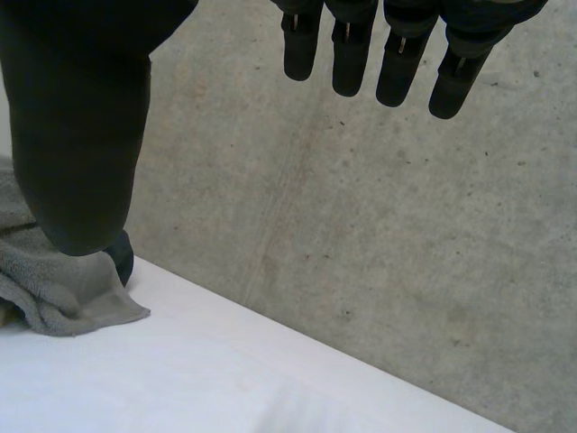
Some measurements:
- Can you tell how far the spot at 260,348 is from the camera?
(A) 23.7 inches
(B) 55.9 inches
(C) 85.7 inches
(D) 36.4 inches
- (A)
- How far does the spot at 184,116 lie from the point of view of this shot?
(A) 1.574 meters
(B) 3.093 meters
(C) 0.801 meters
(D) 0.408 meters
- (C)
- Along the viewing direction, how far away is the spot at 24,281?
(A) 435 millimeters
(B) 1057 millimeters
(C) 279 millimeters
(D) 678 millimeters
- (A)
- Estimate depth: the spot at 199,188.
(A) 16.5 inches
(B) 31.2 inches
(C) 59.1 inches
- (B)
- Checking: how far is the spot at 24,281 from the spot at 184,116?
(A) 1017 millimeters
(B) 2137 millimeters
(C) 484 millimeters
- (C)
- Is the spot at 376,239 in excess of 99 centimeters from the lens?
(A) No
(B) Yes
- (A)
